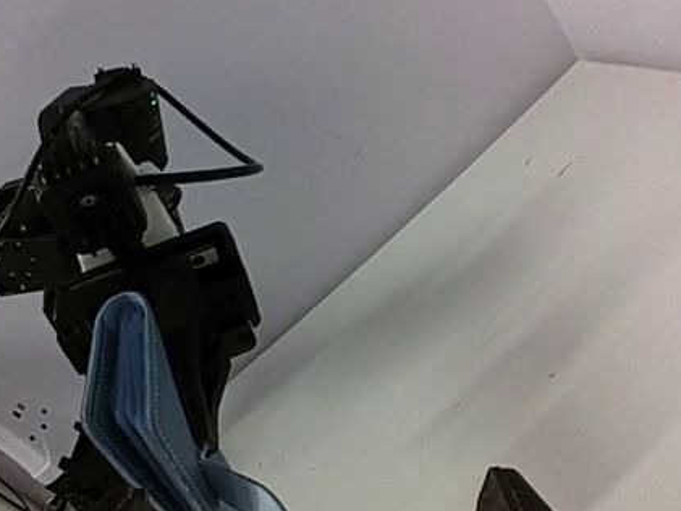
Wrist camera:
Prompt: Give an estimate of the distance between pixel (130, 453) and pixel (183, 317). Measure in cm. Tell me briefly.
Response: About 8.5 centimeters apart.

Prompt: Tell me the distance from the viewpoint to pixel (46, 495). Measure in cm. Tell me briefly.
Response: Estimated at 70.3 centimeters.

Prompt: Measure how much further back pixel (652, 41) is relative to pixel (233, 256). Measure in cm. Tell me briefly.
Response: Around 31.0 centimeters deeper.

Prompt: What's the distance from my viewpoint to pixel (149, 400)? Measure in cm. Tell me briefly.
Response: Pixel (149, 400) sits about 16.3 centimeters away.

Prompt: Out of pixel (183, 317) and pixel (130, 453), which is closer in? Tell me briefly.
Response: Pixel (130, 453) is closer to the camera.

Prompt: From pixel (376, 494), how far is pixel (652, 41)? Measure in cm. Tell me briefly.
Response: That's roughly 59.8 centimeters.

